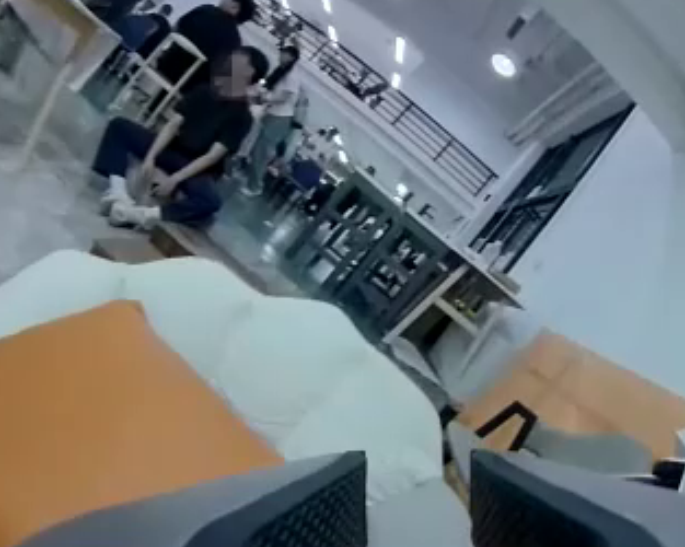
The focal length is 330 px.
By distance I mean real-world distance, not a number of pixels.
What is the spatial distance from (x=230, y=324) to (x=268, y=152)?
3.028m

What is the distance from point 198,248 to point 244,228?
568mm

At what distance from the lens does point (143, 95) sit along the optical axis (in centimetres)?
214.4

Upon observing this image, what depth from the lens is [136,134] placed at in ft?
5.602

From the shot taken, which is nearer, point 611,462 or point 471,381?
point 611,462

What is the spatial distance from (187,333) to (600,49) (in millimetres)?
2546

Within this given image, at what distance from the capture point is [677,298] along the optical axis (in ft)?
3.098

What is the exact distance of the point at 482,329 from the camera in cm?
187.2

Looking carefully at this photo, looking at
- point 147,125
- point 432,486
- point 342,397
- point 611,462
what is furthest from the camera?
point 147,125

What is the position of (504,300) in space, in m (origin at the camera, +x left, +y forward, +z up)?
(-0.976, 1.833, -0.162)

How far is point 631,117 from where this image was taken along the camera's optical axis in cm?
250.8

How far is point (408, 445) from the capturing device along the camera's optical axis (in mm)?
481

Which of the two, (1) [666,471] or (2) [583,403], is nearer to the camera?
(1) [666,471]

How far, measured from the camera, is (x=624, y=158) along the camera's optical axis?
7.006 feet

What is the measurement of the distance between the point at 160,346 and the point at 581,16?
8.447 feet

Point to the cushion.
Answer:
[53,419]

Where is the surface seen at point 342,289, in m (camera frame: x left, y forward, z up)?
(0.003, 2.212, -0.108)

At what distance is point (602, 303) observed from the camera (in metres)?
1.395
